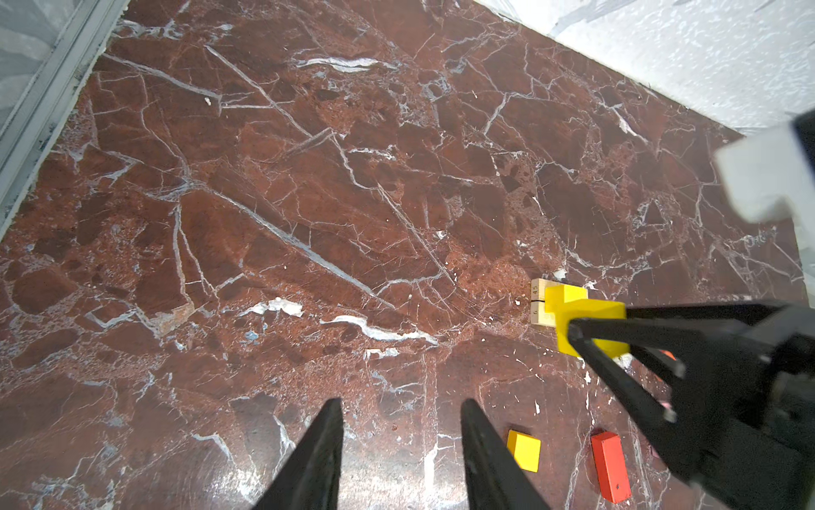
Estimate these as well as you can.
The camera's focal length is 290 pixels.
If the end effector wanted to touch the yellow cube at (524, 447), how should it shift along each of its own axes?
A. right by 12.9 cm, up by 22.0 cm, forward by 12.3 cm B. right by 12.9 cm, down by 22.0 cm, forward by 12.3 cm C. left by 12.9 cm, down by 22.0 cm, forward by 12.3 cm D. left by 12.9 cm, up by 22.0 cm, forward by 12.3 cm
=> B
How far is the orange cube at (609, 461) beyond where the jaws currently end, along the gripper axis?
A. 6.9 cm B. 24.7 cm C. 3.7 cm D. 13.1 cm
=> D
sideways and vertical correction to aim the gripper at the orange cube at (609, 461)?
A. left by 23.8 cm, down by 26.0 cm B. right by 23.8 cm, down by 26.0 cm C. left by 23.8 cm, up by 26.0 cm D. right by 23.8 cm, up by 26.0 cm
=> B
